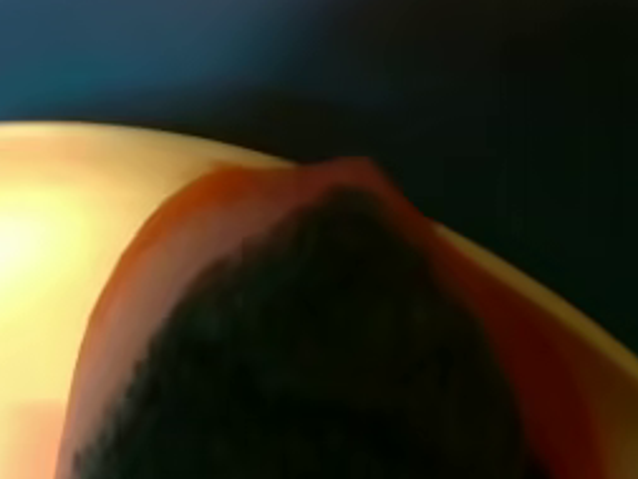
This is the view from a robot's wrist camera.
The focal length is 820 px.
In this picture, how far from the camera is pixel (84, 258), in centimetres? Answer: 11.6 centimetres.
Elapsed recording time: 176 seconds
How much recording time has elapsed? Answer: 176 seconds
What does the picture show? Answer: A blurry close-up shows a dark, rough-edged shape with a reddish-orange border in front of a pale yellow curved surface, against a dark bluish background.
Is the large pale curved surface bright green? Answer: No, the curved surface is a pale cream-yellow.
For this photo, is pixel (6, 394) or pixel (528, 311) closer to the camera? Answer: Pixel (528, 311).
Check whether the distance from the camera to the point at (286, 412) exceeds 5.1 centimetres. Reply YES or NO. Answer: YES.
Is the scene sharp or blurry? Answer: The scene is blurry, with soft edges throughout.
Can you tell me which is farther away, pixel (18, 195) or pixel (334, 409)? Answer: Pixel (18, 195).
